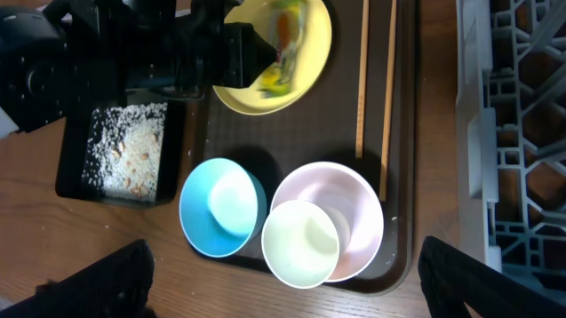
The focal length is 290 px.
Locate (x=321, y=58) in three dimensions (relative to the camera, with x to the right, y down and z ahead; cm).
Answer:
(4.7, -12.5, 35.8)

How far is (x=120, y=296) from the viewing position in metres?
0.080

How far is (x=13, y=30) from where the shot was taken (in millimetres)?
198

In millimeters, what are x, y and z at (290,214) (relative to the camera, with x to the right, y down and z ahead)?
(6, 51, 266)

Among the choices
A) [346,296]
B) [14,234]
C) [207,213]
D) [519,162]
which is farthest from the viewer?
[14,234]

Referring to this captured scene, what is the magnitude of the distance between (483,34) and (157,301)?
507 mm

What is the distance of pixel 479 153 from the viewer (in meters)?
0.205

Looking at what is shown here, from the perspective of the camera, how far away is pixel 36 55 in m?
0.194

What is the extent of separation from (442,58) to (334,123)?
0.436 ft

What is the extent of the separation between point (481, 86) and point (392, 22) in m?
0.165

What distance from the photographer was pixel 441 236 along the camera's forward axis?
0.944 feet

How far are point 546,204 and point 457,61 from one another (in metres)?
0.157

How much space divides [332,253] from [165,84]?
0.219 m

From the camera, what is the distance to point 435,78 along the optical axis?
307 millimetres

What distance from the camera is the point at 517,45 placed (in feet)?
0.870

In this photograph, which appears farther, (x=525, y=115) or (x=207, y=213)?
(x=207, y=213)

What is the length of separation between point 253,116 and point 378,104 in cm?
16.5

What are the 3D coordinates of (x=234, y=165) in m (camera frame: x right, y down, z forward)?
(-0.060, 0.008, 0.354)

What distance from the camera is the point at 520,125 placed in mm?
256

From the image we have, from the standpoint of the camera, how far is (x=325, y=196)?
333 mm

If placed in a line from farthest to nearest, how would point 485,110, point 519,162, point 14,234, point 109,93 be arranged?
point 14,234
point 519,162
point 109,93
point 485,110

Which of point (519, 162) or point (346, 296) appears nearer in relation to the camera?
point (519, 162)

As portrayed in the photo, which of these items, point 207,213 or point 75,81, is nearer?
point 75,81
